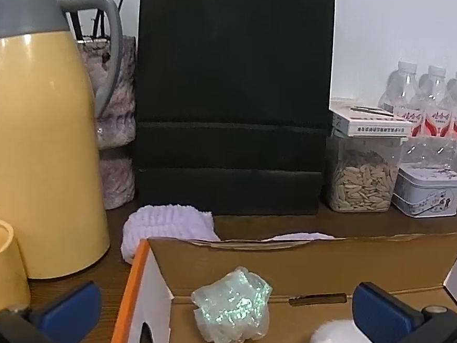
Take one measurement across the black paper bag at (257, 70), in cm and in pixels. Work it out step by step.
Physical size ~ 24.8 cm
Edge pixels: (137, 64), (330, 74)
Size in pixels = sqrt((330 - 137)**2 + (74 - 64)**2) = 193 px
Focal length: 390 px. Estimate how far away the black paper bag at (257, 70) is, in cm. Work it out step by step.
Distance from the camera = focal length * physical size / size in pixels = 390 * 24.8 / 193 = 50.1 cm
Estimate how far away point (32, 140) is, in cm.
32.5
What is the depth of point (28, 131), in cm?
32.0
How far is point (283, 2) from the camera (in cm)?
44.1
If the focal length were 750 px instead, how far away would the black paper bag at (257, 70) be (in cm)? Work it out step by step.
Distance from the camera = focal length * physical size / size in pixels = 750 * 24.8 / 193 = 96.4 cm
